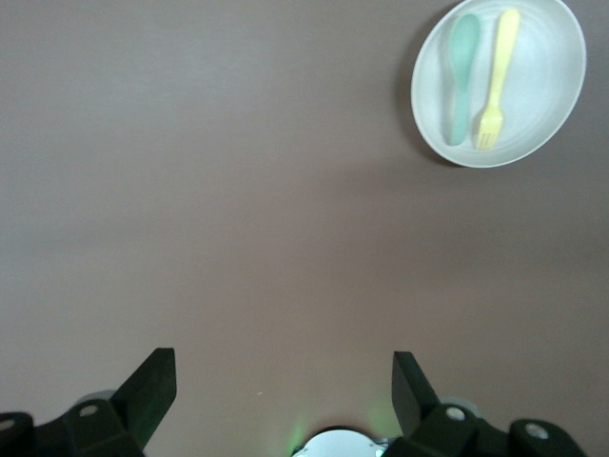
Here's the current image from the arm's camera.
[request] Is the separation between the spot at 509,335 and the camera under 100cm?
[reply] Yes.
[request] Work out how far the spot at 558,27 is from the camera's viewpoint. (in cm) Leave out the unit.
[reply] 42.1
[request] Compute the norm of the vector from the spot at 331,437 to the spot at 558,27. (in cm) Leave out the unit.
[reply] 71.6
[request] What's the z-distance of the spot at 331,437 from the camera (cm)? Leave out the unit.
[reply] 68.5
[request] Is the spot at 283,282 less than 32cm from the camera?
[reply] No.
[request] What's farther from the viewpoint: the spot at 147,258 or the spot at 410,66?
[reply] spot at 147,258
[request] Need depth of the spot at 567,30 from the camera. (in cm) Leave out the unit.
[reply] 42.0
